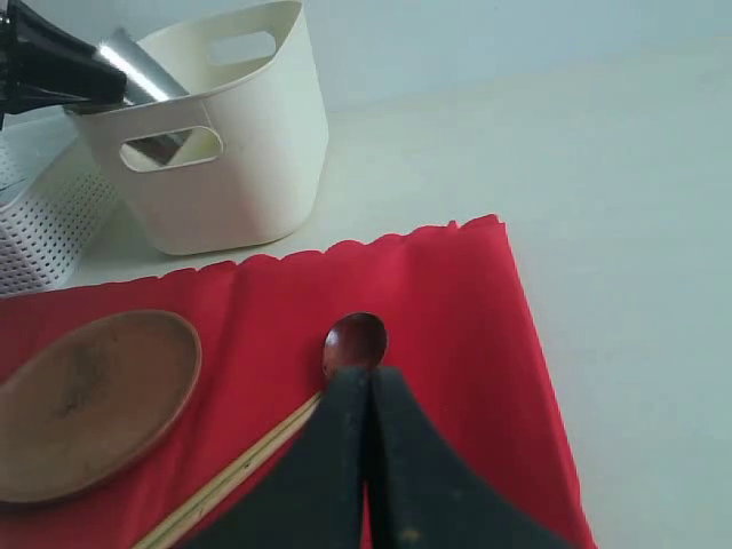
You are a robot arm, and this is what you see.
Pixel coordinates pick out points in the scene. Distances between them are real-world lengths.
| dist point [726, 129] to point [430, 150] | 25.0 cm |
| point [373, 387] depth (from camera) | 10.5 cm |
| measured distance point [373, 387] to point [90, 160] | 56.0 cm |
